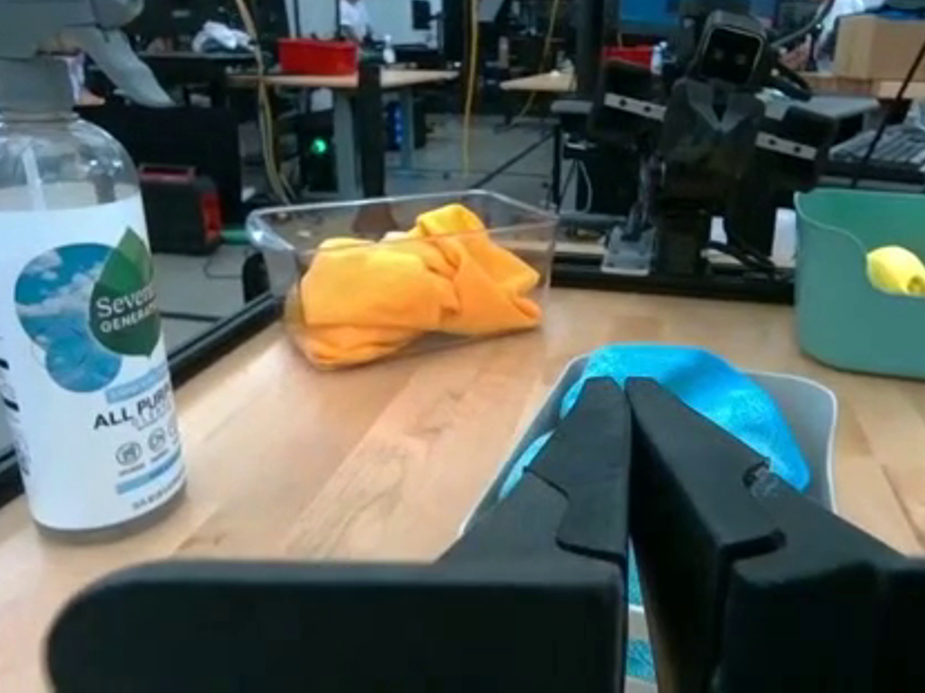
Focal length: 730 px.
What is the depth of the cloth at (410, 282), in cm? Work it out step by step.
Real span ~ 19.4 cm
Edge pixels: (291, 308), (520, 259)
Apparent span = sqrt((520 - 291)**2 + (308 - 259)**2) = 234 px
Distance = focal length * real span / apparent span = 730 * 19.4 / 234 = 60.5 cm
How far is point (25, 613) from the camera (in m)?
0.316
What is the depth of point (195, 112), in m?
3.929
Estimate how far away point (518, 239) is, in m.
0.638
